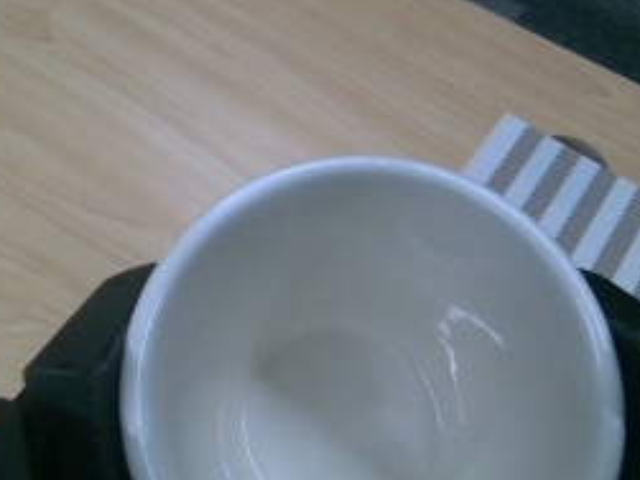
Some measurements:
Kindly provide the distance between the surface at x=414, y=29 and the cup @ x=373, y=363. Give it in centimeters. Best guess: 30.6 cm.
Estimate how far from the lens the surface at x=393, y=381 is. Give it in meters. Somewhere near 0.094 m.
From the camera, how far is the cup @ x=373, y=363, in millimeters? Maybe 94 mm.
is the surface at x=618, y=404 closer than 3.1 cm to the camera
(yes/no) No.
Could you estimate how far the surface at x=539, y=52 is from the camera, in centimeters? Roughly 35.2 cm.
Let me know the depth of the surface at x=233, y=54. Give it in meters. Roughly 0.337 m.
